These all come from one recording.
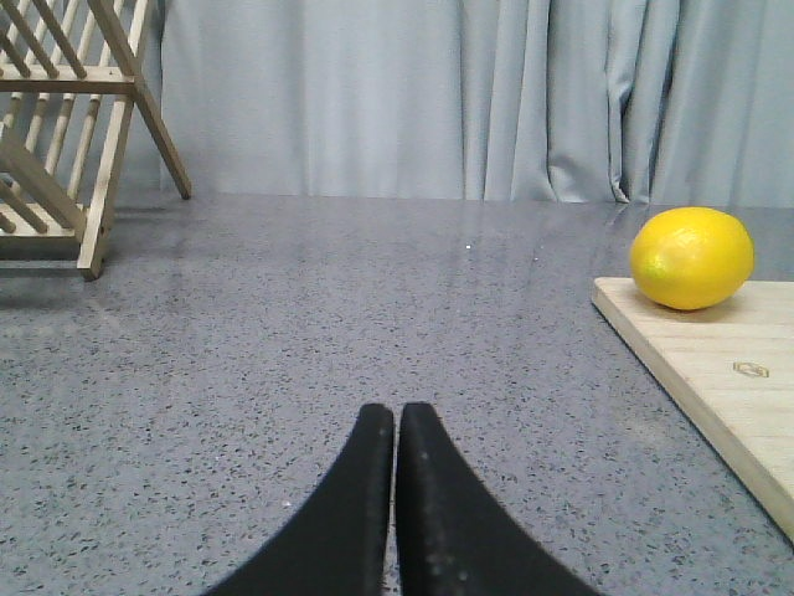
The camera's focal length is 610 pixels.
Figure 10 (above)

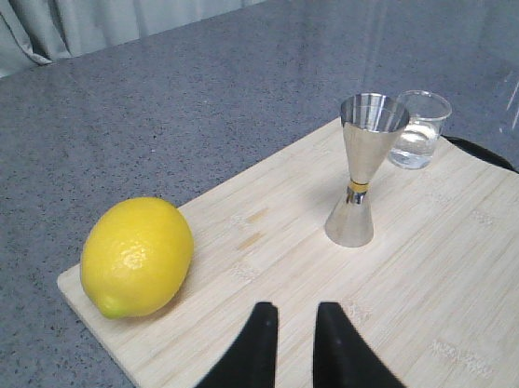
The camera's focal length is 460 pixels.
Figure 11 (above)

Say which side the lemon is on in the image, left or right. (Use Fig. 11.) left
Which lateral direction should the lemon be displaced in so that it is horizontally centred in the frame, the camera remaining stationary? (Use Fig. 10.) left
